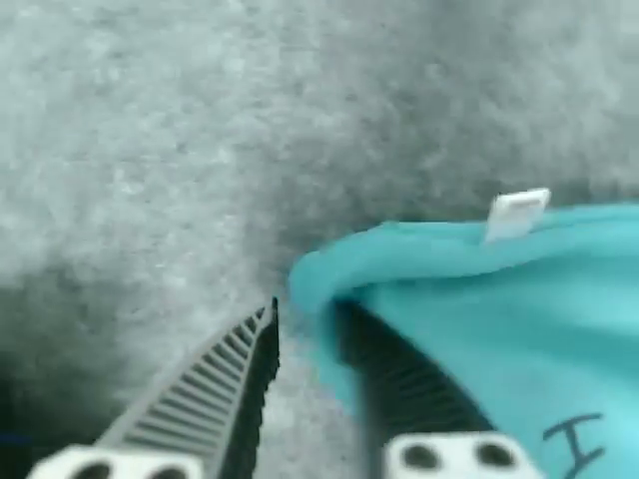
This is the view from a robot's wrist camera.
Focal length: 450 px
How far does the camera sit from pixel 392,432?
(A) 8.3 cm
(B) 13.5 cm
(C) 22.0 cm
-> A
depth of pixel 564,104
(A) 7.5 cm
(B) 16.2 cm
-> B
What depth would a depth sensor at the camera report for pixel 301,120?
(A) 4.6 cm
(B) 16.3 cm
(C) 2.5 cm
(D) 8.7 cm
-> B
